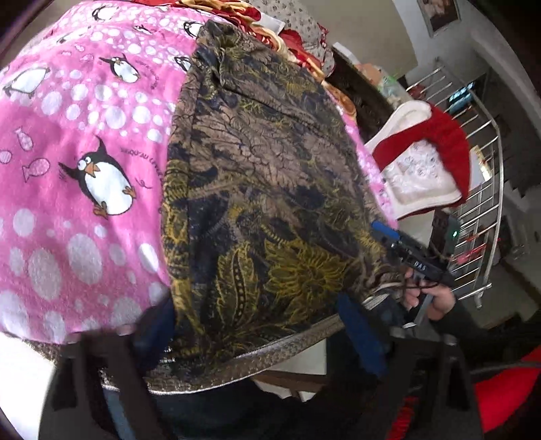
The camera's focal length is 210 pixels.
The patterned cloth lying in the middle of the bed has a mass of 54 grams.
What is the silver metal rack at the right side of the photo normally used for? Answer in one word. Storage
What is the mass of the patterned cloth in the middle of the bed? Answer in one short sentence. Its mass is 54 grams.
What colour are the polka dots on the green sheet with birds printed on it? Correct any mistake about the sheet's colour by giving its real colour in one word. Pink
Say the depth of the dark garment at [270, 176]. (in centimeters) 19.9
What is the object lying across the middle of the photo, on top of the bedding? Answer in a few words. A dark floral-patterned garment
between the spot at pixel [203, 221] and the spot at pixel [249, 137] which is further from camera spot at pixel [249, 137]
